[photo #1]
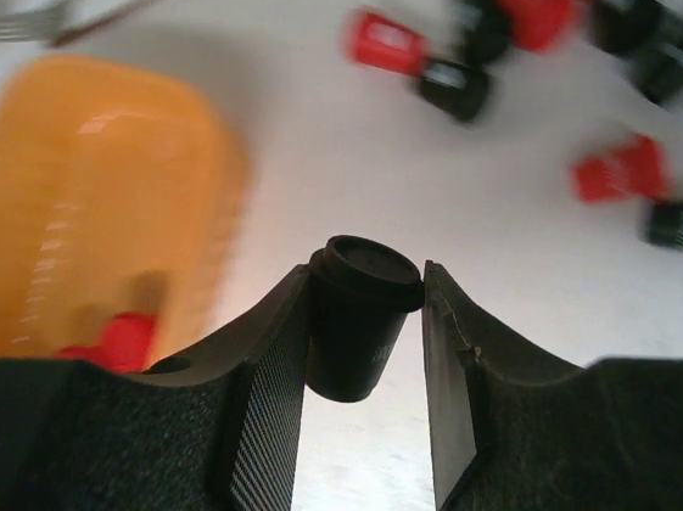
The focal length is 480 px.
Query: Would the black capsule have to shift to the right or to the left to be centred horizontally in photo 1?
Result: left
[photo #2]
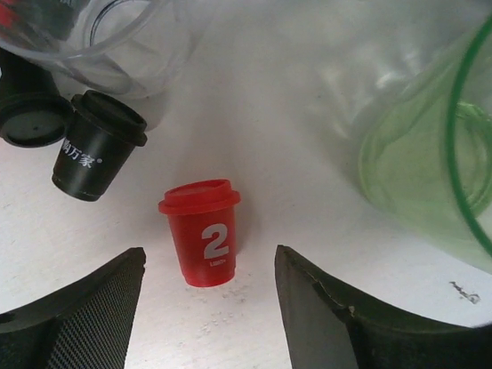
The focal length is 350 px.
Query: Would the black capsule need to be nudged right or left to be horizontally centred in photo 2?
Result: right
